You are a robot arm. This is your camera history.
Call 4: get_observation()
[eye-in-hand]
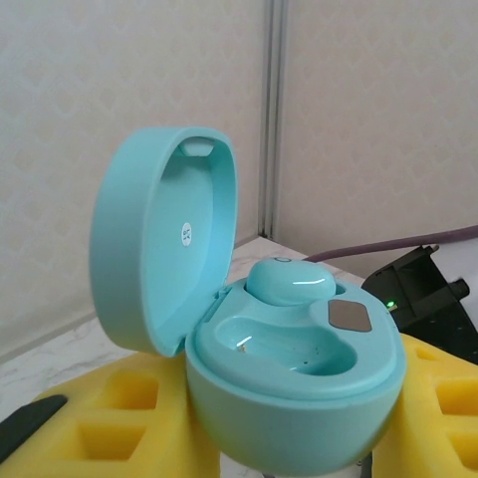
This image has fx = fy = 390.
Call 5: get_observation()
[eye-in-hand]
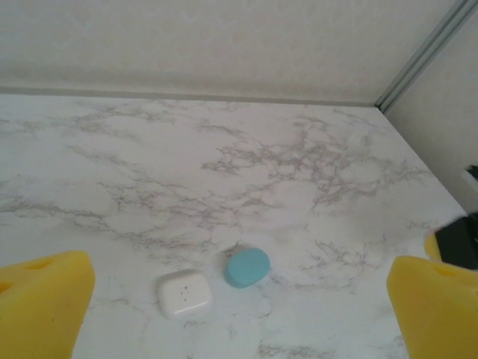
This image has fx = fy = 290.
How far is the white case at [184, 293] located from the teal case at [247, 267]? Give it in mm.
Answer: 84
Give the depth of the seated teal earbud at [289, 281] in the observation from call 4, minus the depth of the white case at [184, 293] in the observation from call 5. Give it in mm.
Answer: -237
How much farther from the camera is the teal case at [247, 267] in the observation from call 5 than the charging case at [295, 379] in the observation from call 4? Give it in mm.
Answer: 307
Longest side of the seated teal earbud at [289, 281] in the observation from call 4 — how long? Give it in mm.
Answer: 21
